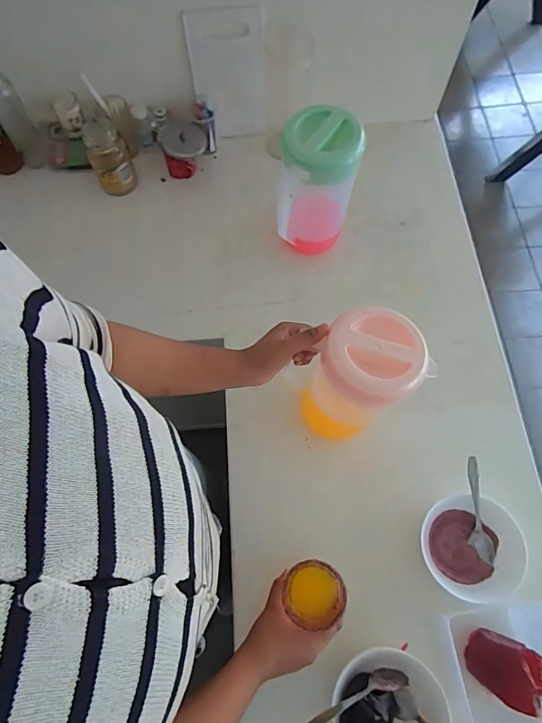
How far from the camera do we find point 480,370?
0.731 metres

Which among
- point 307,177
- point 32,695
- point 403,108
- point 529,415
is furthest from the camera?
point 529,415

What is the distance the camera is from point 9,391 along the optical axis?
0.694ft

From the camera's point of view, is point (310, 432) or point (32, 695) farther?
point (310, 432)

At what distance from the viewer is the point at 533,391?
151.2cm

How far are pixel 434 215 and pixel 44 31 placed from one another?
2.598 feet

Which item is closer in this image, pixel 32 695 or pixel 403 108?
pixel 32 695

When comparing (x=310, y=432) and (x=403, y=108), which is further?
(x=403, y=108)

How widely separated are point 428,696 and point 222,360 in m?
0.512

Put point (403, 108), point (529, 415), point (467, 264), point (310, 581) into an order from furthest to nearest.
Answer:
point (529, 415)
point (403, 108)
point (467, 264)
point (310, 581)

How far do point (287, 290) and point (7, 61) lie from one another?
0.661 m

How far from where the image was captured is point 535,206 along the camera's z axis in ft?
6.220

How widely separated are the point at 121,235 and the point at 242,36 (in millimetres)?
420

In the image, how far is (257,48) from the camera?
2.575ft

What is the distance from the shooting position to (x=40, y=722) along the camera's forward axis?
0.172 meters

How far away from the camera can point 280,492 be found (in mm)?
699

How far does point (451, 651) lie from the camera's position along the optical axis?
509 millimetres

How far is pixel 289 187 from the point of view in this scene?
685mm

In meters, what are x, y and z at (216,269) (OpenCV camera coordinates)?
(-0.110, -0.176, 0.827)

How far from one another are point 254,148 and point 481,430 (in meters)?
0.748

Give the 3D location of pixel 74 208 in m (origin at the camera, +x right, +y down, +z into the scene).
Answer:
(-0.429, -0.325, 0.904)

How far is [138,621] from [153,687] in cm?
4.1

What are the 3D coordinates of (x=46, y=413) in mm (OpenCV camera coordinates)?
(-127, 31, 225)
